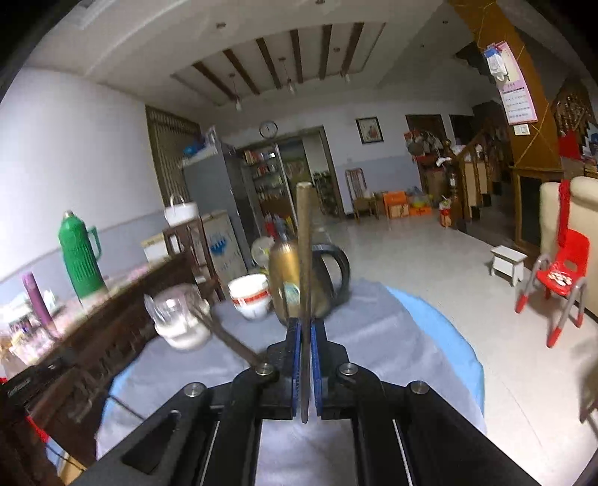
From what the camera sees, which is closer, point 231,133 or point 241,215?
point 241,215

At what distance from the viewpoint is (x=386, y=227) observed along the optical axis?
347.7cm

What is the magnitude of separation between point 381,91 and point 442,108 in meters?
1.507

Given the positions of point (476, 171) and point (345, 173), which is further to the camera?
point (345, 173)

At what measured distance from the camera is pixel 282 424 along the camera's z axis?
0.301 metres

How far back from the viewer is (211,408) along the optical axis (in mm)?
65

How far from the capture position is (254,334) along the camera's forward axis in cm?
57.6

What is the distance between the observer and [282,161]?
454.6cm

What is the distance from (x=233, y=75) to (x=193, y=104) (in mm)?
794

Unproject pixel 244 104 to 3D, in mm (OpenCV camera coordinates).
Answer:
(-1059, -2900, 3349)

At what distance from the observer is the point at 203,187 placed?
270.8cm

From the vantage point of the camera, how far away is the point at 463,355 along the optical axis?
31.4 centimetres

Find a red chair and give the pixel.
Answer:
(561, 269)

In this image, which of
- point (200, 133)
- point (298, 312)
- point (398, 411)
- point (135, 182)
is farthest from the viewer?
point (200, 133)

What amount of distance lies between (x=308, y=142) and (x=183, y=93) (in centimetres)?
279.0

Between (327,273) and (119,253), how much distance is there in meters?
1.839

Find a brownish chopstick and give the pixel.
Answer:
(305, 243)

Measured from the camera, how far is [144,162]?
1880 millimetres

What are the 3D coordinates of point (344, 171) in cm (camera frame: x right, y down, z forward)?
(81.9, -182.4, 426.7)
